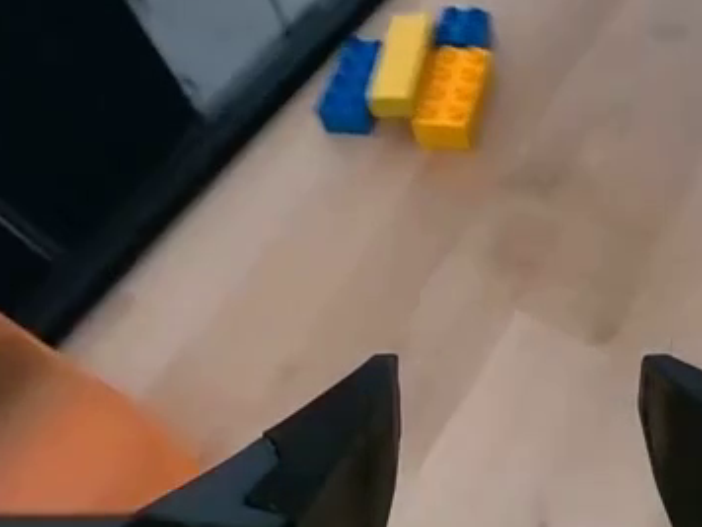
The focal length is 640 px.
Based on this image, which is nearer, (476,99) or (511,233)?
(511,233)

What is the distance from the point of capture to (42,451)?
0.304 metres

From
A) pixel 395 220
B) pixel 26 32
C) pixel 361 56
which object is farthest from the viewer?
pixel 26 32

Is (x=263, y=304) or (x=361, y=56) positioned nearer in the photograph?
(x=263, y=304)

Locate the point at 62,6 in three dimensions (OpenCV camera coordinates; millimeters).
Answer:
(-581, -525, 1431)

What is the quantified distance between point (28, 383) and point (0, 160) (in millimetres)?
1192

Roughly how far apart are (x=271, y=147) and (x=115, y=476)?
0.227 metres

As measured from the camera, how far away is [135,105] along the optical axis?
1.621 m

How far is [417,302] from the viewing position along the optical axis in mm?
316

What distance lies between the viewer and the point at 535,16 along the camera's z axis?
0.415 meters

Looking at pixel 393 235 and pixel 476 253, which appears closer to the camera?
pixel 476 253

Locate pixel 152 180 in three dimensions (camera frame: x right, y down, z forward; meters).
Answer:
(-0.113, -0.048, 0.398)

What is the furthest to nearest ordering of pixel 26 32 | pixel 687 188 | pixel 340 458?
pixel 26 32
pixel 687 188
pixel 340 458

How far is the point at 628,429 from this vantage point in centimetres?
24.9

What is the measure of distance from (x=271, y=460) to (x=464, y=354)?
0.230 metres

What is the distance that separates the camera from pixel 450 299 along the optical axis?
1.021 ft

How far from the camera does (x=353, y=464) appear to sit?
0.263 feet

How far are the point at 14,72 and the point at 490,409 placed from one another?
4.488ft

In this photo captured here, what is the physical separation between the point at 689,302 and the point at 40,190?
140.5 cm

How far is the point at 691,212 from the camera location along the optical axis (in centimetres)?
29.6

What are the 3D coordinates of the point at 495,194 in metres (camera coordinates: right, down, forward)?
(0.079, -0.037, 0.340)

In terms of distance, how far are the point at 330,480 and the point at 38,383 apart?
275 millimetres

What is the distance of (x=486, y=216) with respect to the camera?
13.12 inches
